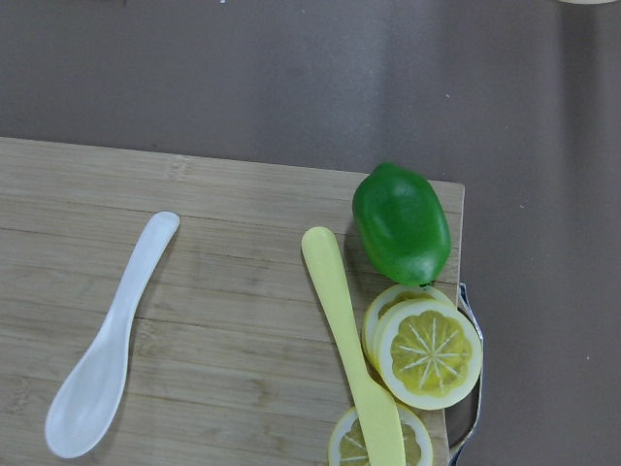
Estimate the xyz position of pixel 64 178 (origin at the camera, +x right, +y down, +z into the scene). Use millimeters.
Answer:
(-167, -36, 303)

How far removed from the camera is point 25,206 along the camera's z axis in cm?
30.1

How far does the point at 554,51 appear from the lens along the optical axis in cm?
32.2

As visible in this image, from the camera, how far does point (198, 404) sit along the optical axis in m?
0.271

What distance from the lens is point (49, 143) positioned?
1.015 ft

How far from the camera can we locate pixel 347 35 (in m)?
0.333

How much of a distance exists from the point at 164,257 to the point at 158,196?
42 millimetres

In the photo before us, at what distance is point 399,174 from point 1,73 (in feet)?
1.012

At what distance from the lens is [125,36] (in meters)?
0.341

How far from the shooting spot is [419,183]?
248 millimetres

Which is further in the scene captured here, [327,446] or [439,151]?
[439,151]

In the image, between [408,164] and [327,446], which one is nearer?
[327,446]

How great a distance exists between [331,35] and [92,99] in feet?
0.599

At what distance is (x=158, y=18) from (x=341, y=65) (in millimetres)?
145

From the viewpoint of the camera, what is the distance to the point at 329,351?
272 mm

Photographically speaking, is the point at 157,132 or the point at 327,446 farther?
the point at 157,132

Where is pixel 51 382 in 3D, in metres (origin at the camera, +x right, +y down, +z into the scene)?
(-0.161, 0.093, 0.278)

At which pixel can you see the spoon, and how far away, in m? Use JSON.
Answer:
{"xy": [107, 349], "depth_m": 0.268}
